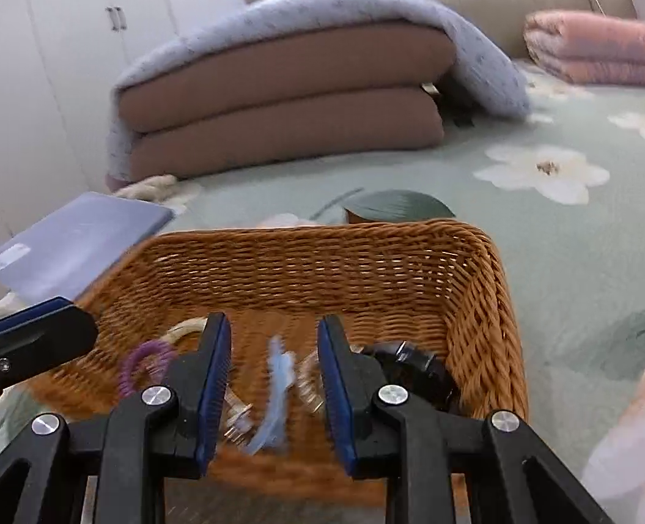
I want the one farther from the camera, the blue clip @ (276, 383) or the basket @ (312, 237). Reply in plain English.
Given the blue clip @ (276, 383) and the basket @ (312, 237), the farther one from the lens is the basket.
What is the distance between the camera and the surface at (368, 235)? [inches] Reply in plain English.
Looking through the camera, the surface at (368, 235) is about 10.3 in away.
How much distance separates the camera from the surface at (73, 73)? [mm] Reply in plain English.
The z-distance from the camera to the surface at (73, 73) is 1092 mm.
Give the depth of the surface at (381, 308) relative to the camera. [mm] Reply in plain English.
The distance between the lens and the surface at (381, 308) is 269 mm.
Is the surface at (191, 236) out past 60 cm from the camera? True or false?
False.
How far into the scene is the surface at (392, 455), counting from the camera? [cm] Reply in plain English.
In this image, the depth of the surface at (392, 455) is roughly 7.2 cm.
